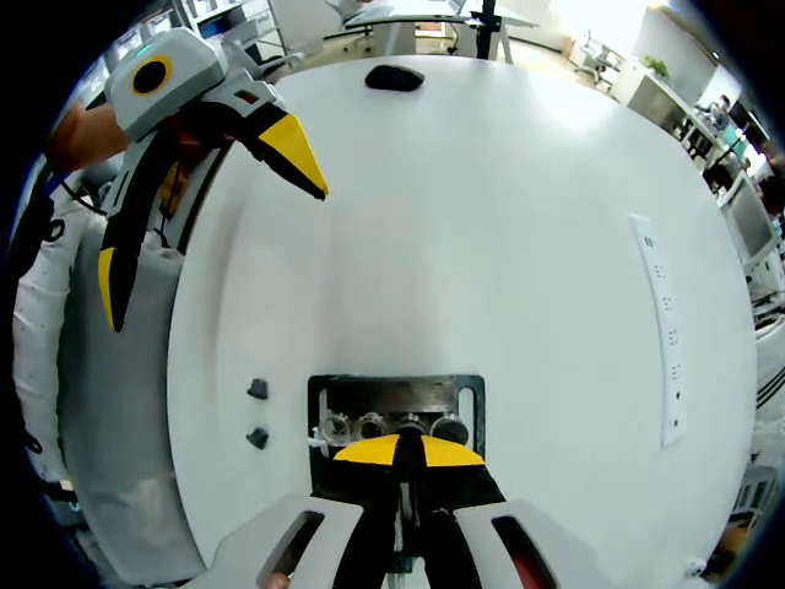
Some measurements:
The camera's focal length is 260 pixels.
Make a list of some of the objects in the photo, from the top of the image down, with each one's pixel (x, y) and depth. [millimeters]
small dark gray block: [259, 389], 186 mm
small dark gray block: [259, 438], 176 mm

